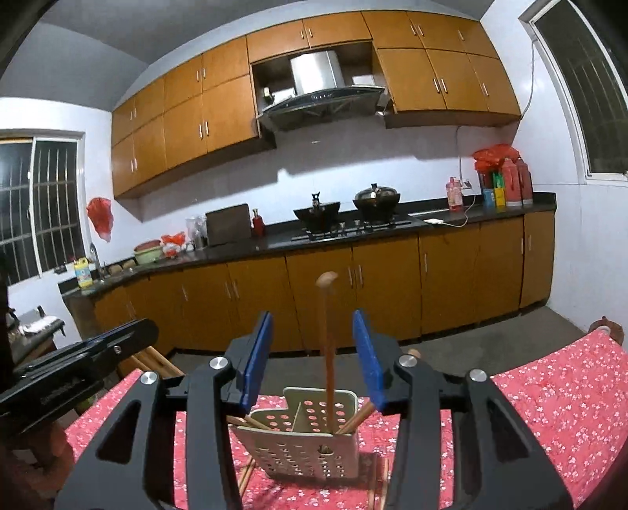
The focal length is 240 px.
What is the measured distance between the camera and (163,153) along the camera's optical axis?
1573 mm

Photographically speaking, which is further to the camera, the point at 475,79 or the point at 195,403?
the point at 475,79

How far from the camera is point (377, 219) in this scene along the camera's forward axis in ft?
5.027

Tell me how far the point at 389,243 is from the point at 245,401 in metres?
1.310

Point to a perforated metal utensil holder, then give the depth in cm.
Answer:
[302,450], 18.9 cm

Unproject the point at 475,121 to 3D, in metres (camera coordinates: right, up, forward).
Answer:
(1.319, 1.087, 1.421)

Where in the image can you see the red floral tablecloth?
(548,391)

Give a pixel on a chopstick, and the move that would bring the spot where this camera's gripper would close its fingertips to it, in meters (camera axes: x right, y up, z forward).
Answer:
[358, 417], offset (0.035, -0.094, 0.032)

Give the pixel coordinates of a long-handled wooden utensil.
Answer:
(329, 352)

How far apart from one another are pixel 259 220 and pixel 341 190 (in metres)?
0.689

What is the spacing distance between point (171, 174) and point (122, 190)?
0.605m

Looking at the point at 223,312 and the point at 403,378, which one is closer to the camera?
the point at 403,378

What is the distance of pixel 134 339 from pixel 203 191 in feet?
7.095

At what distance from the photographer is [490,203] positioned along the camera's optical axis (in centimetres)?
148.6

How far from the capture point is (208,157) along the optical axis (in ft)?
5.364

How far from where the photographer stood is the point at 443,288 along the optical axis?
4.273 ft

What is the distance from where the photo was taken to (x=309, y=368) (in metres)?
1.411

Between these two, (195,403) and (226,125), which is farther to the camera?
(226,125)

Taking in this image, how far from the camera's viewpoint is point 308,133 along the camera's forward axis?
1770 mm

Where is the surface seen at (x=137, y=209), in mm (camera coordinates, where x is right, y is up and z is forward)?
(-1917, 496, 2100)

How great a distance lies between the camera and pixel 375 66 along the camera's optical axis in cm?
138.9
